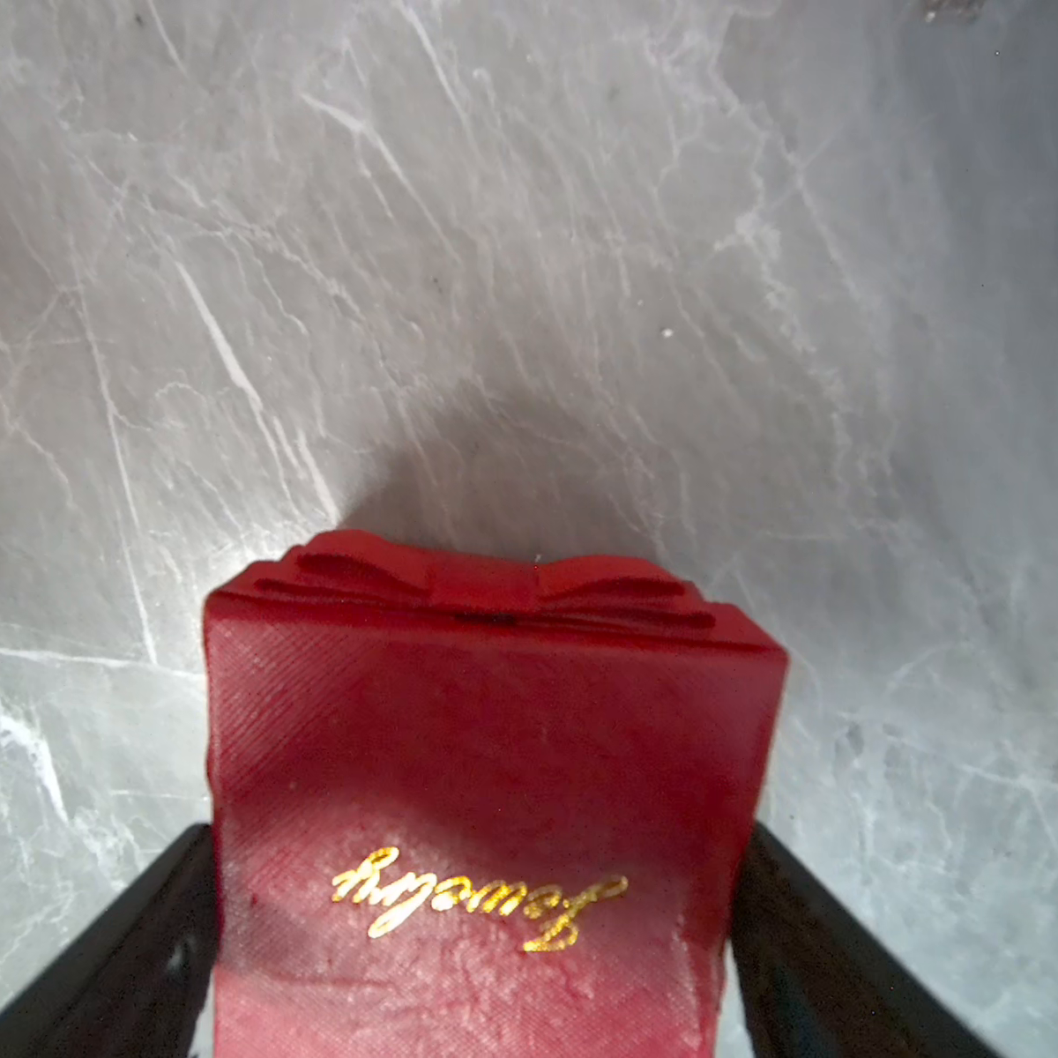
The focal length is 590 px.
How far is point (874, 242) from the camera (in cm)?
11.6
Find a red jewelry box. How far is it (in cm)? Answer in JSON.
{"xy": [488, 736], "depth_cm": 8.9}
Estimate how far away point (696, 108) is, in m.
0.114
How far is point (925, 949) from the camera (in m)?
0.147
